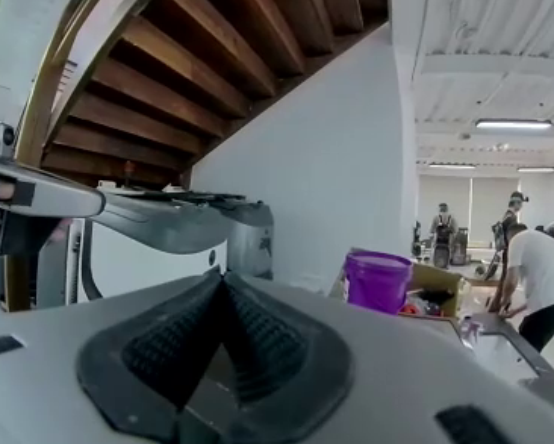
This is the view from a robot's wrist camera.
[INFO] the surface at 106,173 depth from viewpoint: 148.6 centimeters
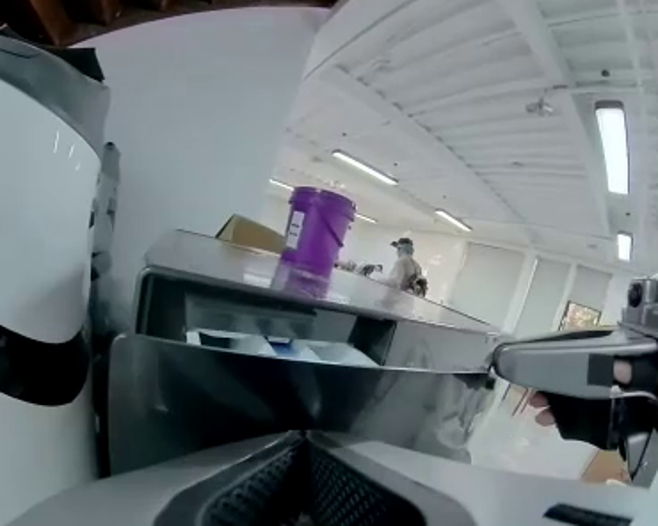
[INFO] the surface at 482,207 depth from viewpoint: 433.3 centimeters
